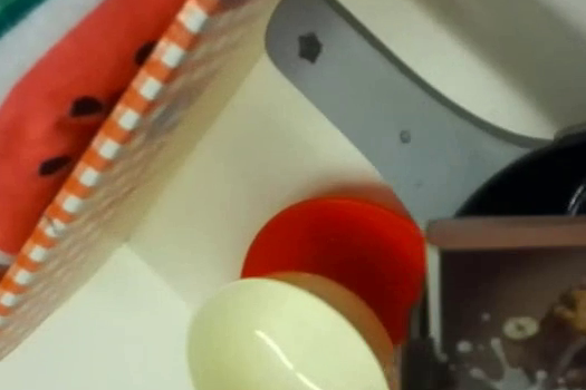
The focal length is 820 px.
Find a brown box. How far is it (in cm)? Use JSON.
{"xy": [562, 325], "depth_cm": 14.8}
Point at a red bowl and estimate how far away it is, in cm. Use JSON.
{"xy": [337, 237], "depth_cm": 28.6}
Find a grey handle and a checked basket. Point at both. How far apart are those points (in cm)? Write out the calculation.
Grey handle: pixel (403, 116), depth ≈ 19.7 cm
Checked basket: pixel (80, 176), depth ≈ 20.0 cm
Gap in the image plane ≈ 8.0 cm
Depth gap = 20.0 − 19.7 = 0.3 cm
Total distance = √(gap in the image plane² + depth gap²) = √(8.0² + 0.3²) = 8.0 cm
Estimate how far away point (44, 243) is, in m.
0.211
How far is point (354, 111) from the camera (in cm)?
20.3
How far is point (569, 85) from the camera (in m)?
0.253
